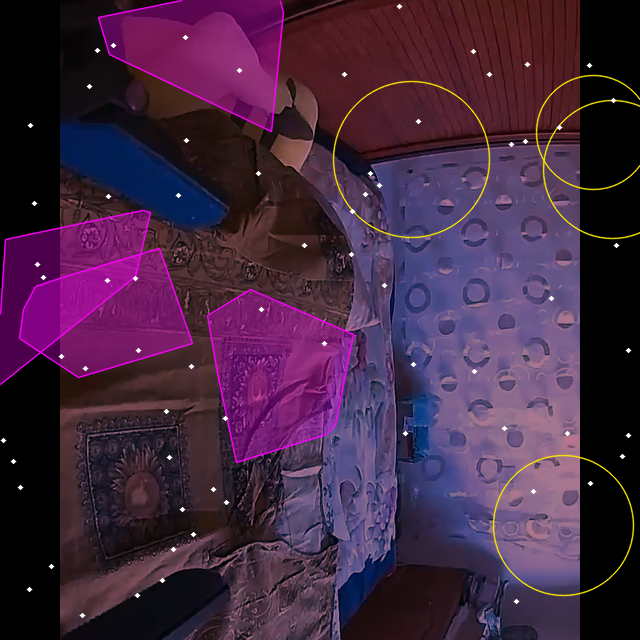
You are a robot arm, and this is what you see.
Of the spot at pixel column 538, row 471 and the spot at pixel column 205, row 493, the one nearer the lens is the spot at pixel column 205, row 493.
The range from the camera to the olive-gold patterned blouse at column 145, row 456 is ten inches.
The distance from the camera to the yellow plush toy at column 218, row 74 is sixteen inches.
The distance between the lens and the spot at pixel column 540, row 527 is sixty-eight inches.
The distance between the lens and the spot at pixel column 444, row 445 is eighty inches.
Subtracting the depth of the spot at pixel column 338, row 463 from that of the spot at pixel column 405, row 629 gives fourteen inches.
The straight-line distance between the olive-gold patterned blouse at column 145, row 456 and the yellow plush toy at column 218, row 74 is seventeen inches.
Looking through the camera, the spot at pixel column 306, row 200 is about sixteen inches away.
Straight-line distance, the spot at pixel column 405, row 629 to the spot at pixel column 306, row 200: seventy-four inches.
